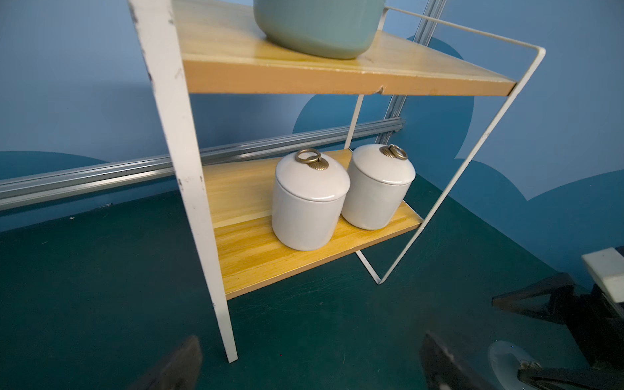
> When you look at this photo, can you tell me which of the two, point [551, 235] or the grey-blue tea canister at pixel [319, 26], is positioned farther away from the camera that took it? Answer in a sentence.
Point [551, 235] lies farther out.
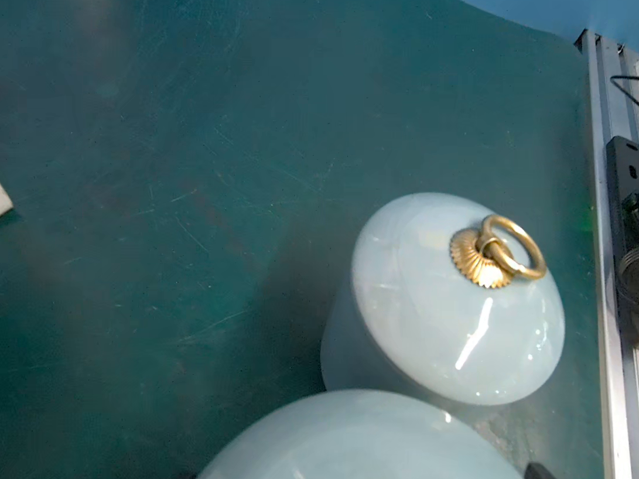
> When you look at this photo, can you tell me which of the two, point [69, 470] or the grey-blue canister at pixel [350, 465], is positioned farther away from the camera that took it? Answer in a sentence.
Point [69, 470] lies farther out.
